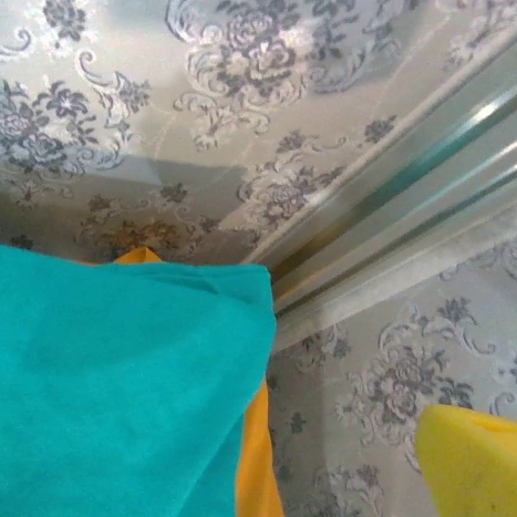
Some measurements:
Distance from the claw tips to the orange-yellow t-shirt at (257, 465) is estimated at 10.9 cm.
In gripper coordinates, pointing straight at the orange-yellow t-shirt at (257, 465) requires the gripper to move down.
